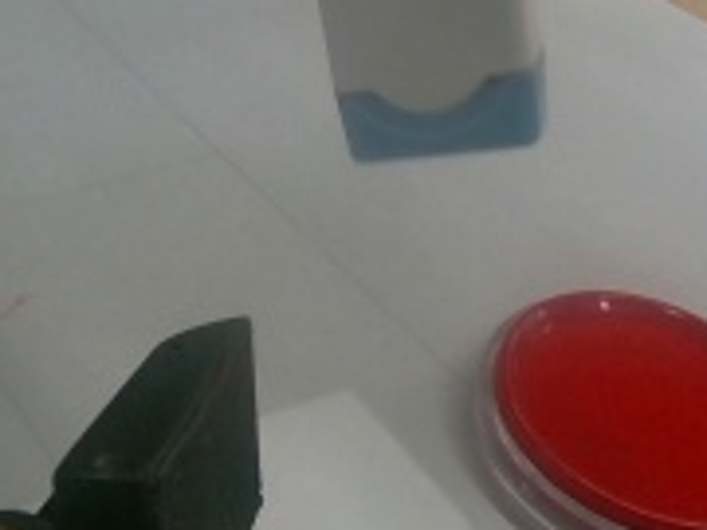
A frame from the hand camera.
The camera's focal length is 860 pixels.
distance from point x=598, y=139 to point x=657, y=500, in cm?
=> about 18.3 centimetres
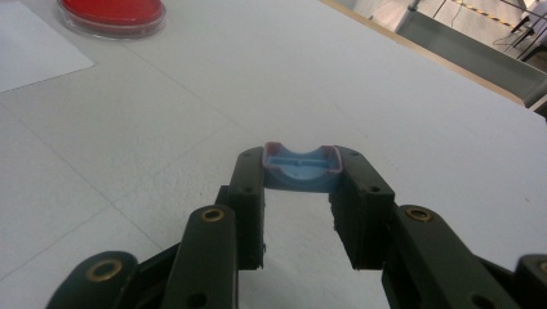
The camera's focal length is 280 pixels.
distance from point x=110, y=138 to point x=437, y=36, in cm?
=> about 177.5 centimetres
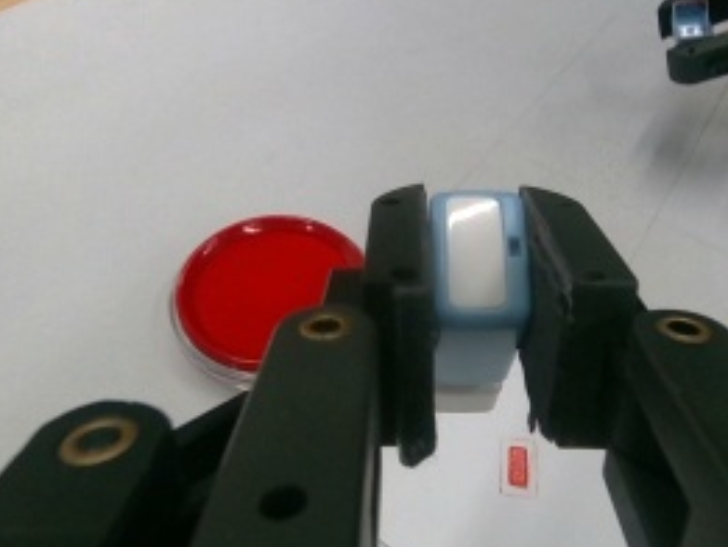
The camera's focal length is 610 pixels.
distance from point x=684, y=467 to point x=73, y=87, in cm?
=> about 37.2 centimetres
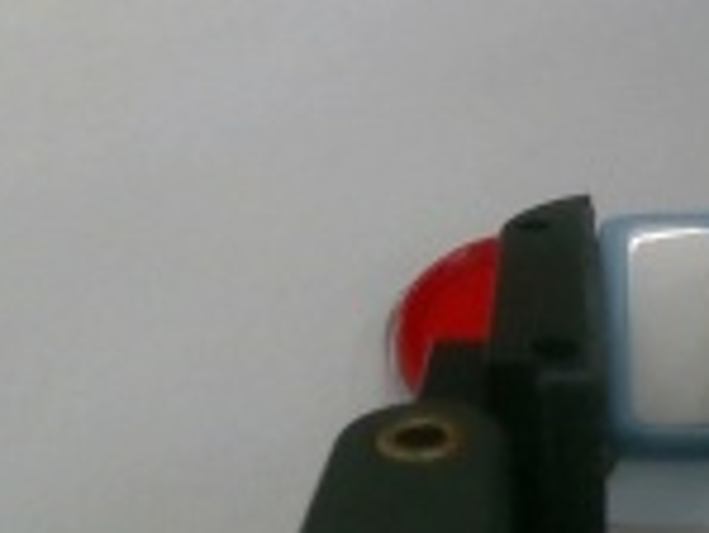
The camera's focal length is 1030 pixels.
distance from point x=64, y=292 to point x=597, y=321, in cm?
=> about 24.5 centimetres
